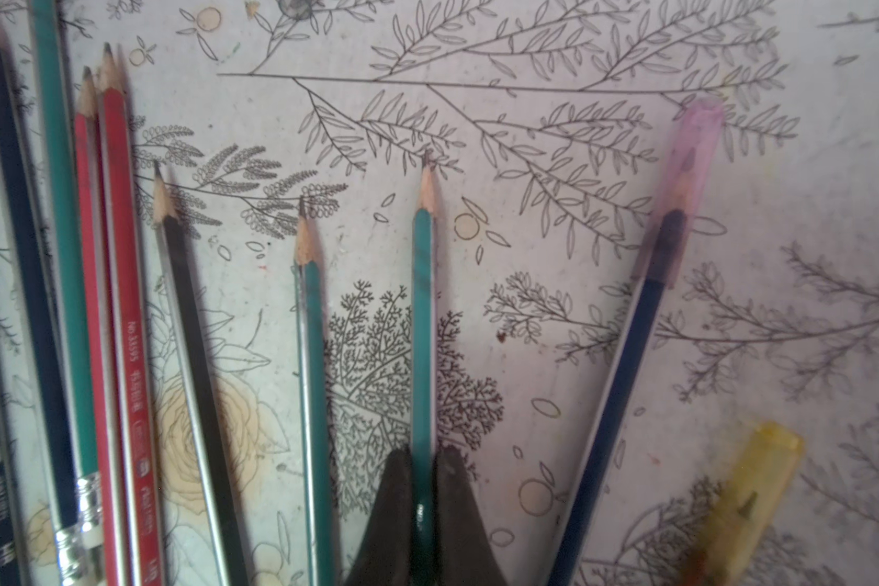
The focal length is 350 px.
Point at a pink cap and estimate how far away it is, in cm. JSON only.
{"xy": [681, 186], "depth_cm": 9.1}
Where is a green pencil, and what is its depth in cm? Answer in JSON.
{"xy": [46, 46], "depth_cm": 11.8}
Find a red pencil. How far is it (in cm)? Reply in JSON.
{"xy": [120, 183], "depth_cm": 11.1}
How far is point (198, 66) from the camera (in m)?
0.116
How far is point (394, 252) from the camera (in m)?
0.105
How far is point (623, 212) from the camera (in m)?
0.099
